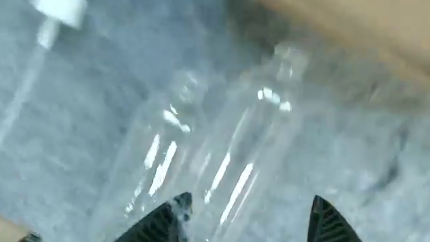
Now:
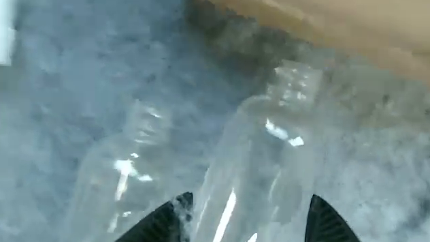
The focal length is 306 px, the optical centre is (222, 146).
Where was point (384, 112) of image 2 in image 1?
[370, 97]
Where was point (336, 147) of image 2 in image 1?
[330, 121]
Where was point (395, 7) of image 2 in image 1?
[388, 16]
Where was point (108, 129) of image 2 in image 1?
[153, 90]
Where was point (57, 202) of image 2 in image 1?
[105, 145]
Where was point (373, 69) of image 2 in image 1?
[366, 63]
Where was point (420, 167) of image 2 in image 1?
[392, 142]
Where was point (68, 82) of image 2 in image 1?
[124, 49]
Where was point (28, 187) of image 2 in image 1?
[82, 131]
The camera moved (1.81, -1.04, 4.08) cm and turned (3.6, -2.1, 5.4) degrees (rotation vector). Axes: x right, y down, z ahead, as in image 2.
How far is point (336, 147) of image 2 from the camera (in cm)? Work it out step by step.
Same point in image 1: (330, 121)
Lens distortion: small
Corrected for the turn = (330, 121) rotated by (-3.6, 2.1, -5.4) degrees = (340, 129)
Shift in y = 129 - 147 = -18 px
Pixels from centre = 129 - 146 = -17 px
Depth = (focal length * move down - pixels from centre * move ahead) / shift = (306 * (-1.04) - (-17) * 4.08) / (-18) = (-318.24 - (-69.36)) / (-18) = -248.88 / (-18) = 13.8 cm
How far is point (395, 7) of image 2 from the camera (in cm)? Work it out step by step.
Same point in image 1: (388, 16)
Lens distortion: small
Corrected for the turn = (388, 16) rotated by (-3.6, 2.1, -5.4) degrees = (386, 21)
Shift in y = 21 - 7 = 14 px
Pixels from centre = 21 - 146 = -125 px
Depth = (focal length * move down - pixels from centre * move ahead) / shift = (306 * (-1.04) - (-125) * 4.08) / 14 = (-318.24 - (-510)) / 14 = 191.76 / 14 = 13.7 cm
